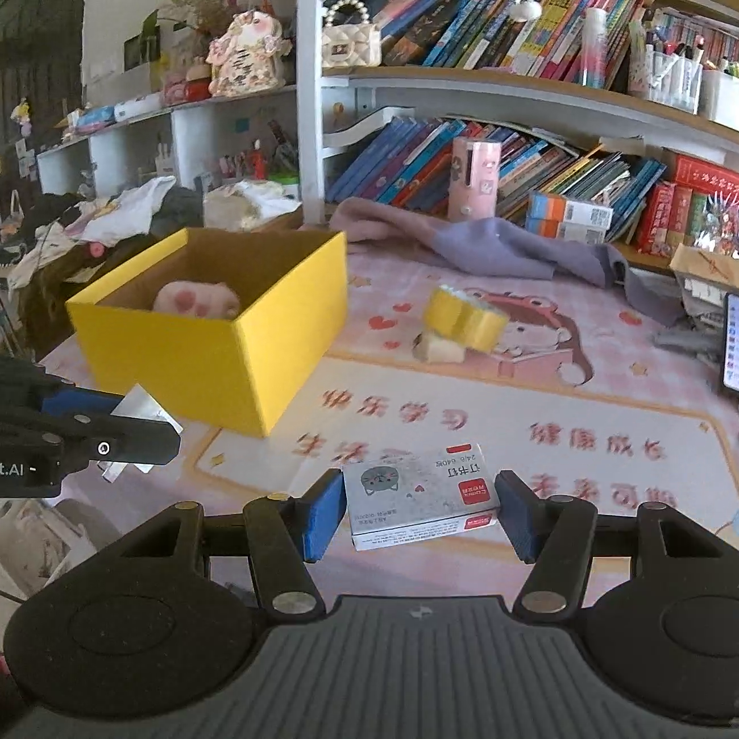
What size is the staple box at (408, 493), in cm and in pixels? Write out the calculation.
Physical size ≈ 4.5 cm
Endpoints: (347, 504), (489, 479)
Apparent size = √((489 - 347)² + (504 - 479)²) = 144 px
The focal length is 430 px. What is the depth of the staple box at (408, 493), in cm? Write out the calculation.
Distance from the camera = focal length · physical size / apparent size = 430 · 4.5 / 144 = 13.4 cm
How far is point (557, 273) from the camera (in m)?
0.672
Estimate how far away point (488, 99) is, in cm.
74.8
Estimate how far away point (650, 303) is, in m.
0.597
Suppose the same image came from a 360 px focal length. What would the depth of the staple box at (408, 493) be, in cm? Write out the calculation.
Distance from the camera = focal length · physical size / apparent size = 360 · 4.5 / 144 = 11.2 cm
